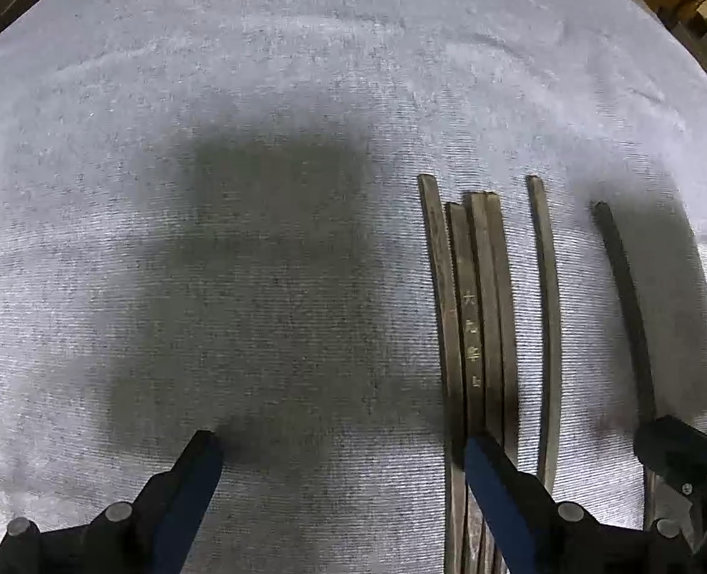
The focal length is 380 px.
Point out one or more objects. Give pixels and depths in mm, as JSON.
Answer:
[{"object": "grey-blue cloth", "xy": [277, 100], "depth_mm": 116}]

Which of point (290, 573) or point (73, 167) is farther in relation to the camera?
point (73, 167)

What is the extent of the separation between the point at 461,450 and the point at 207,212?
10.0 centimetres

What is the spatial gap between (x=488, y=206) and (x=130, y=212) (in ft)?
0.37

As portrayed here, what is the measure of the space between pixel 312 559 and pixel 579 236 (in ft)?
0.44

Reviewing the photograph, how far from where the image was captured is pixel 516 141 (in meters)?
0.12

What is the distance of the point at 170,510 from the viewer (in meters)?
0.06

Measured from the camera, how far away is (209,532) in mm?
84

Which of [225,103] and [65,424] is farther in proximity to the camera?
[225,103]

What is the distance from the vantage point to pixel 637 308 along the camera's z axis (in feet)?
0.37

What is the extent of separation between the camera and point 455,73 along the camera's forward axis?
0.13m

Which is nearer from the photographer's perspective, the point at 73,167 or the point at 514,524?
the point at 514,524

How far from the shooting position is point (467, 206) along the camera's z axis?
112 millimetres

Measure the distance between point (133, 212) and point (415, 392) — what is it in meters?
0.10

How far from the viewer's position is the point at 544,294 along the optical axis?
0.357ft

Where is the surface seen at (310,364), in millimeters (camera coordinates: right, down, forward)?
(-11, 20, 97)

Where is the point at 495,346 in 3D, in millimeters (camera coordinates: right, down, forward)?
(41, 16, 103)

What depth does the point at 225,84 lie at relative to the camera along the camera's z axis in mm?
116
